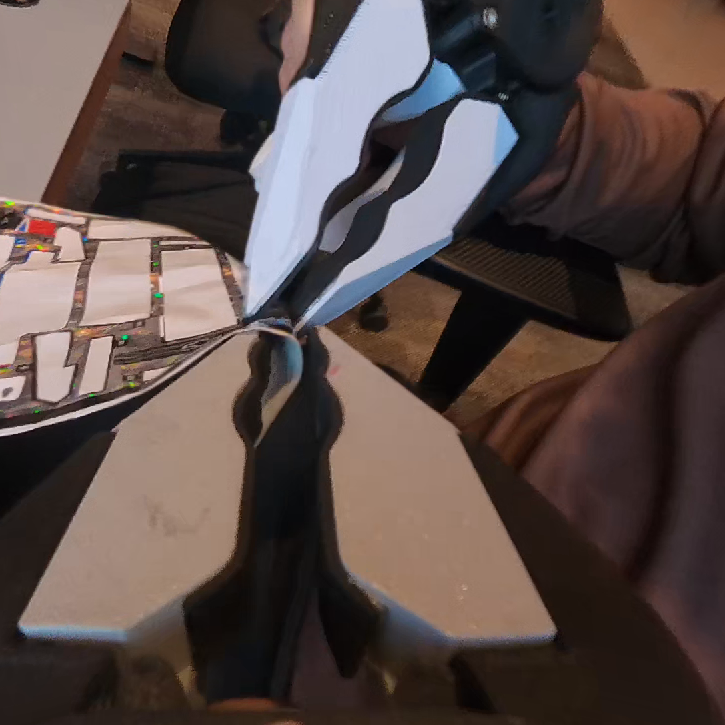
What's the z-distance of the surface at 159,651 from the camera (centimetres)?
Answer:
6.1 cm
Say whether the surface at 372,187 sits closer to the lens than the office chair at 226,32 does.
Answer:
yes
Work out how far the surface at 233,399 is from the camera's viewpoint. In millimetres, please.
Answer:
100 mm
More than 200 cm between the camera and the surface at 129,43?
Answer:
no
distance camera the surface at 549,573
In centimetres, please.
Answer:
7.4 cm
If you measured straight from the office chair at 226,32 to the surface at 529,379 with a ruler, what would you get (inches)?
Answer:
40.0 in
